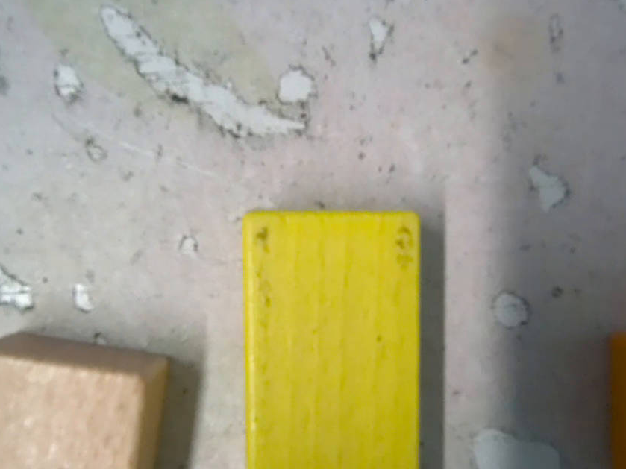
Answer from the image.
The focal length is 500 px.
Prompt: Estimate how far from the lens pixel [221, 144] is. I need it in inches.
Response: roughly 3.7in

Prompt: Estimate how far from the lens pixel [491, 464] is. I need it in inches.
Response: roughly 3.8in

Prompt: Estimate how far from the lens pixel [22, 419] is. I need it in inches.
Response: roughly 3.2in

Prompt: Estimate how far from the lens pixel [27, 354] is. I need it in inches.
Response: roughly 3.3in

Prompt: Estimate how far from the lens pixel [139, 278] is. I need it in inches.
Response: roughly 3.7in

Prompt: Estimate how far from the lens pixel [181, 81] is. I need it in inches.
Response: roughly 3.7in

